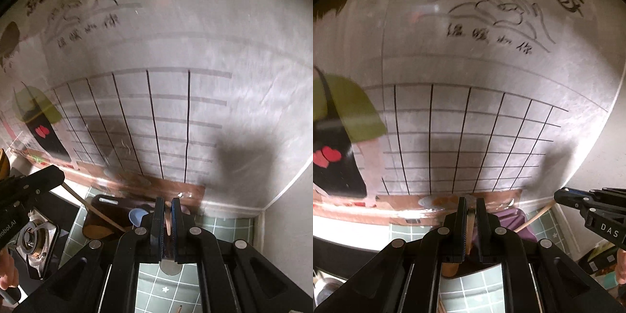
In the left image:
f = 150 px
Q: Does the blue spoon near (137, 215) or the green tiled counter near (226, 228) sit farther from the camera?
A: The green tiled counter.
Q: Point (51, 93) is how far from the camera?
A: 18.5cm.
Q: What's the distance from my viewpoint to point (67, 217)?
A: 35.5cm.
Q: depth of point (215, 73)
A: 11.1cm.
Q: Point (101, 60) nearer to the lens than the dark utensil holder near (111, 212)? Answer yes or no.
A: Yes.
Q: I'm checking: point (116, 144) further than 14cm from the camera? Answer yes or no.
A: Yes.
